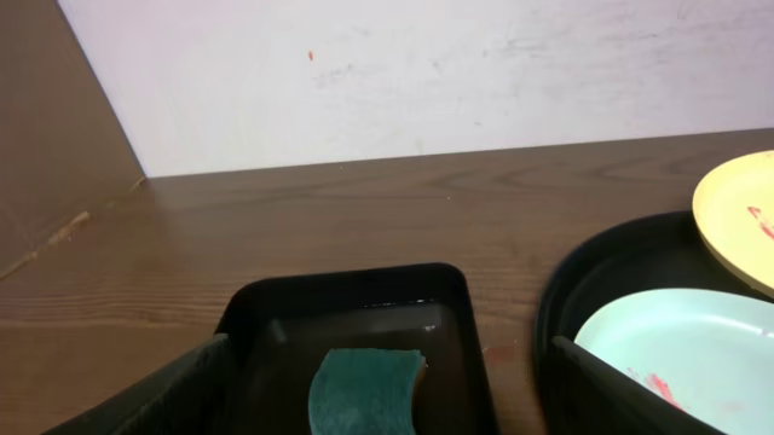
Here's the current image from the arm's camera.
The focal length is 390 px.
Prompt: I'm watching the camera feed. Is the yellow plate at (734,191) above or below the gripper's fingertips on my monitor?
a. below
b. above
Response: b

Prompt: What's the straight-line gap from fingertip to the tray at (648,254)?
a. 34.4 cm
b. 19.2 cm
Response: a

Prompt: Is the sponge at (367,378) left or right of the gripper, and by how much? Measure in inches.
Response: 0.6 in left.

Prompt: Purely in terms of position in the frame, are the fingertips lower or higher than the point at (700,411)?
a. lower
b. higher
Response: b

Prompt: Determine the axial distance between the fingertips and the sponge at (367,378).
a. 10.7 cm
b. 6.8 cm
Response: a

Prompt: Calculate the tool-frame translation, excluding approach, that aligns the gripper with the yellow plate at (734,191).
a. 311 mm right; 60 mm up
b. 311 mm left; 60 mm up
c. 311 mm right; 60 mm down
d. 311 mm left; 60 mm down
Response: c

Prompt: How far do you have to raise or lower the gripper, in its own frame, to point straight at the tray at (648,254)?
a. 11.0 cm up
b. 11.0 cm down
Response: b

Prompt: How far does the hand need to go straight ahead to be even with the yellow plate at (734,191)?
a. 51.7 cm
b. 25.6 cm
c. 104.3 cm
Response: b

